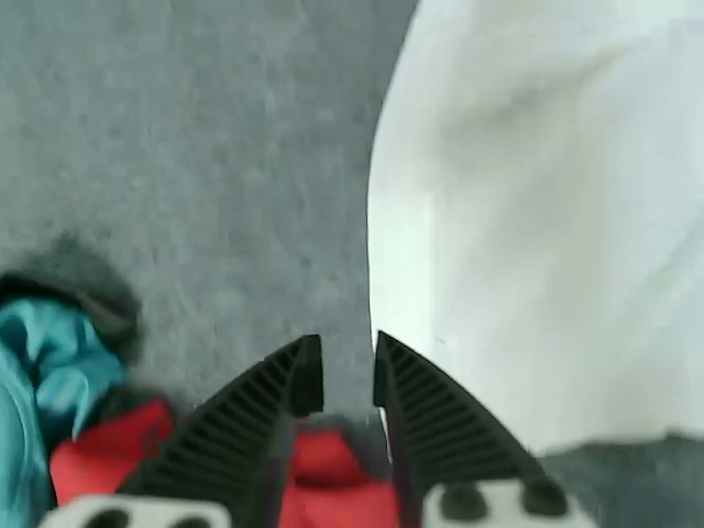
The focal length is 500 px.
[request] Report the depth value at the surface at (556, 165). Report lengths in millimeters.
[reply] 216 millimeters
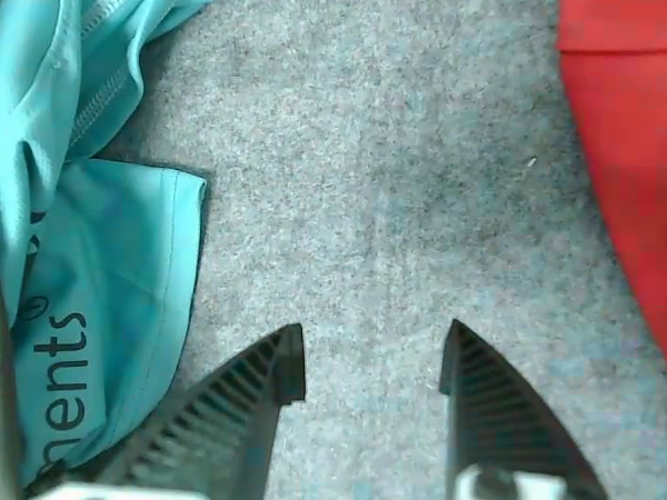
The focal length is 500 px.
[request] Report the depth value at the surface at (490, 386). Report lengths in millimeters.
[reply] 104 millimeters
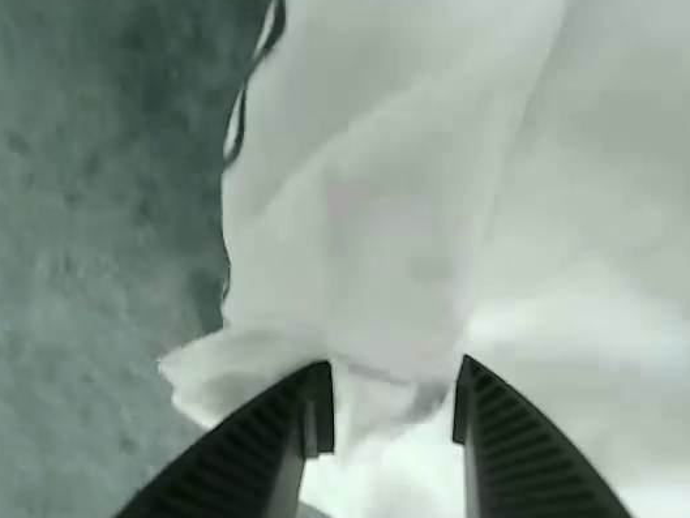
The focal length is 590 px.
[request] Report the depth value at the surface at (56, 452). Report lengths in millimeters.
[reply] 169 millimeters
